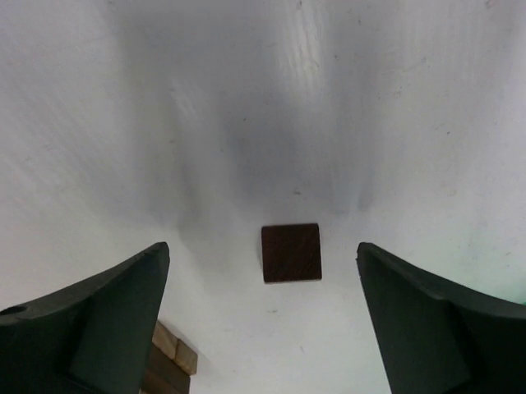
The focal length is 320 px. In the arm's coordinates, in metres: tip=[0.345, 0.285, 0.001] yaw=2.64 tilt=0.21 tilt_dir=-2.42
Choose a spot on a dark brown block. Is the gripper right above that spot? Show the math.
Dark brown block: pixel (292, 252)
Where the gripper would land: (264, 219)
Offset right in the picture ≈ 0.014 m
Offset up in the picture ≈ -0.014 m
Picture right, in the arm's axes = (cos(yaw), sin(yaw)) = (cos(2.64), sin(2.64)) = (-0.877, 0.481)
Picture up, in the arm's axes = (-sin(yaw), cos(yaw)) = (-0.481, -0.877)
Move = offset right × picture right + offset up × picture up = 0.014 × (-0.877, 0.481) + (-0.014) × (-0.481, -0.877) = (-0.006, 0.019) m
Goal = tip + move = (0.345, 0.285) + (-0.006, 0.019) = (0.339, 0.304) m
Distance to move = √((-0.006)² + 0.019²) = 0.01992 m
Lined up (within 0.02 m)? 0.01992 < 0.02, so yes
